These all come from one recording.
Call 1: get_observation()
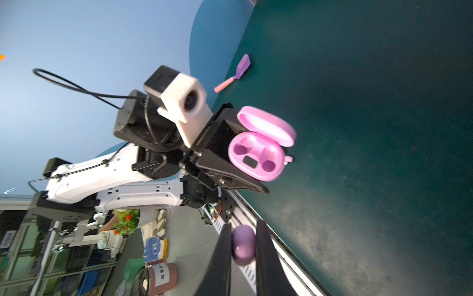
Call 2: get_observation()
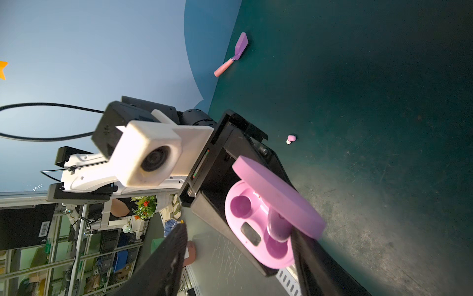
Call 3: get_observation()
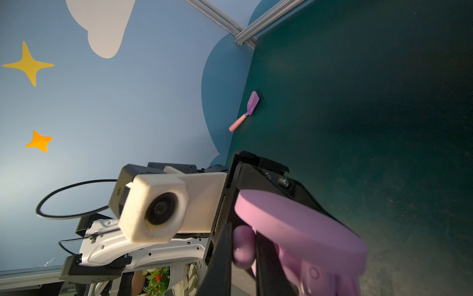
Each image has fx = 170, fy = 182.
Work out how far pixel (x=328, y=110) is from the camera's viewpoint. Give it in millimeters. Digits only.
424
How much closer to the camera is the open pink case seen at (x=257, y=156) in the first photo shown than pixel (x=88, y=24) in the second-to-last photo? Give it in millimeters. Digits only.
349
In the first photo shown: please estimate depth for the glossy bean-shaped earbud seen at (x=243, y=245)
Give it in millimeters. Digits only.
77
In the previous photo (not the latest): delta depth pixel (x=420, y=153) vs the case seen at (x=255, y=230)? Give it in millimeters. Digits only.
156
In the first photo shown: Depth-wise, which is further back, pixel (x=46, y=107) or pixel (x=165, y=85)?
pixel (x=46, y=107)
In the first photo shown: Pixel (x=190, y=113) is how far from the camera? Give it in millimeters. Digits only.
148
